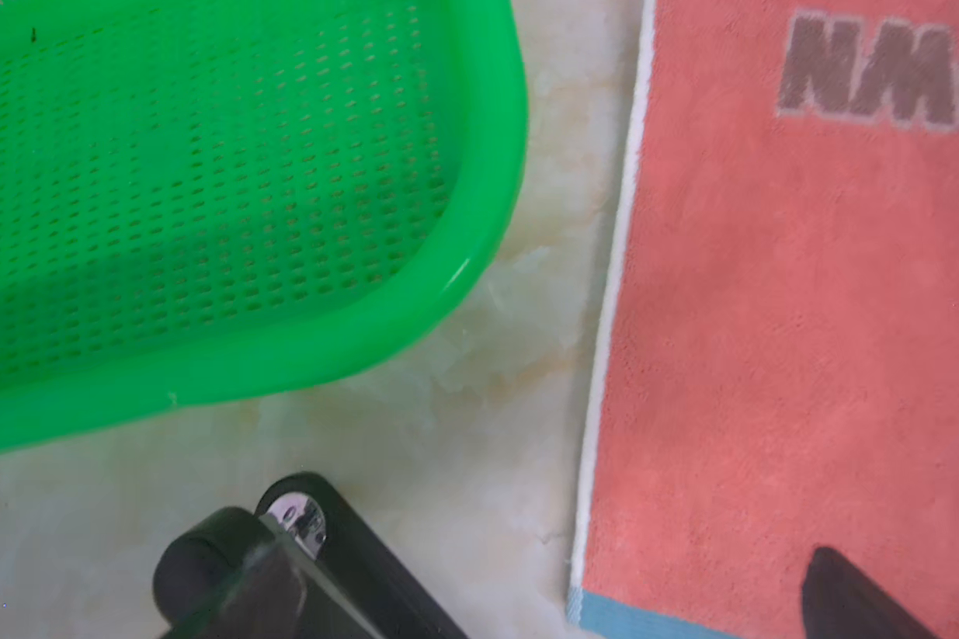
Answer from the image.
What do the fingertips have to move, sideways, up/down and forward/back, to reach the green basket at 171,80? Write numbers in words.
Seven inches left, two inches up and nine inches forward.
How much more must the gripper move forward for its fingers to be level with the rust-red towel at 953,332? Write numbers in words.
Four inches.
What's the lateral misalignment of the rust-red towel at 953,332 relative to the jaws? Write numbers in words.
Six inches right.
